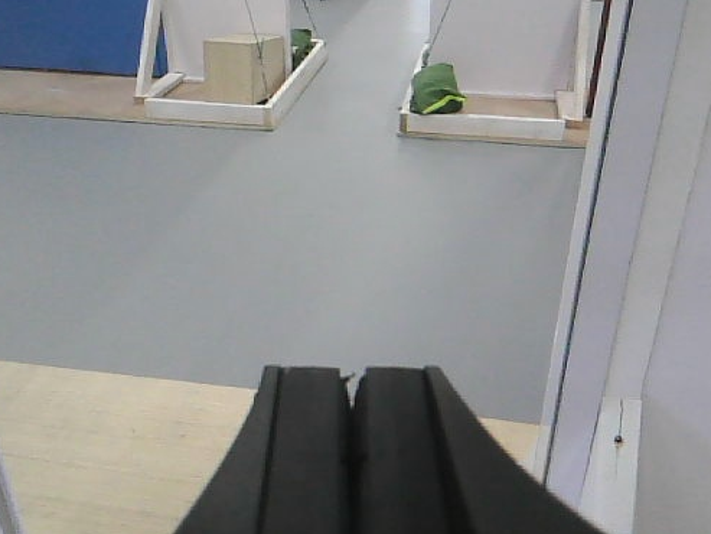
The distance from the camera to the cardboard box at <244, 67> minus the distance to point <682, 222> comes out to 2.24 meters.
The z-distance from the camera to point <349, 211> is 2.18 meters.
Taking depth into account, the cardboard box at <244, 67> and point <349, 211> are 0.93 meters apart.
